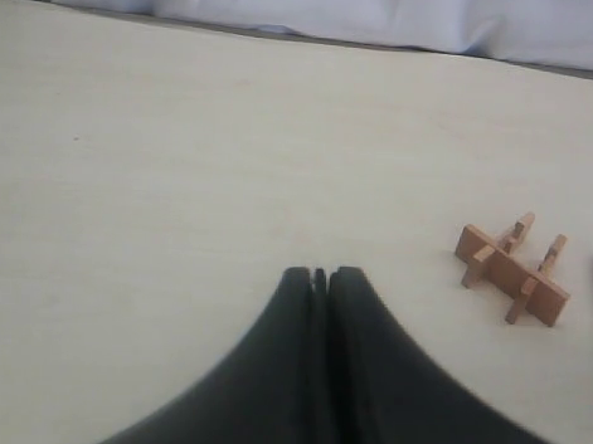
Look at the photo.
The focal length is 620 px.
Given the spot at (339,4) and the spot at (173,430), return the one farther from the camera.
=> the spot at (339,4)
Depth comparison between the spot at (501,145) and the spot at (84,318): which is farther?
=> the spot at (501,145)
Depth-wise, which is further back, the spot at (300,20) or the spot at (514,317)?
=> the spot at (300,20)
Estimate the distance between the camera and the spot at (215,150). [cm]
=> 47.1 centimeters
